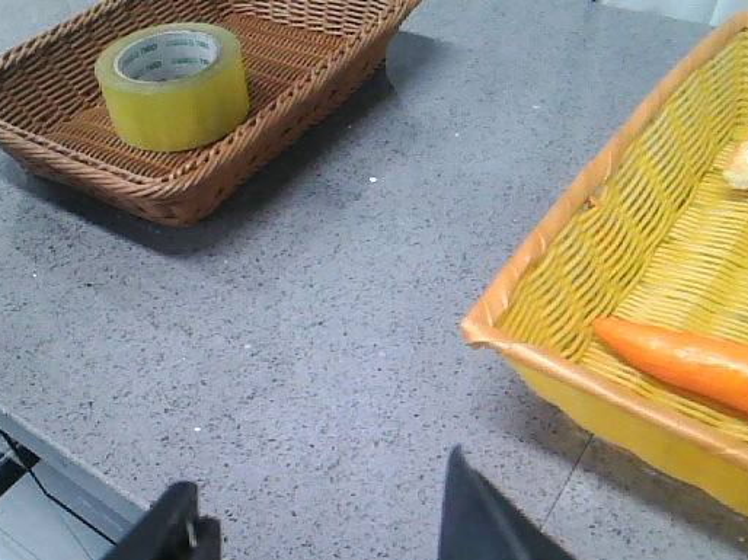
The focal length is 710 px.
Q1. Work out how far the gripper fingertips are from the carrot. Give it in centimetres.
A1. approx. 29.1 centimeters

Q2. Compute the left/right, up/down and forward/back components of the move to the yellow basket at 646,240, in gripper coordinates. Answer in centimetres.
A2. right by 19.6 centimeters; down by 3.0 centimeters; forward by 33.0 centimeters

